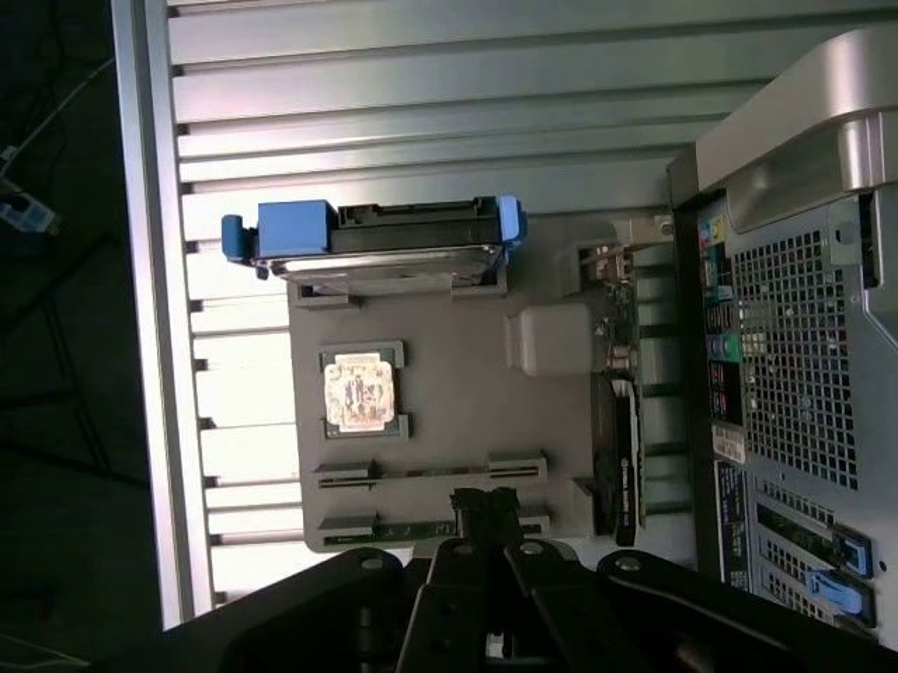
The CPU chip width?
4.3 cm
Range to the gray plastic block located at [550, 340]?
22.3 cm
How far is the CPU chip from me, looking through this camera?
34.7 cm
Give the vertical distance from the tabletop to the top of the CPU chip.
2.3 cm
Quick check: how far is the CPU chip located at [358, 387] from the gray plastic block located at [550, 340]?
16.0 cm
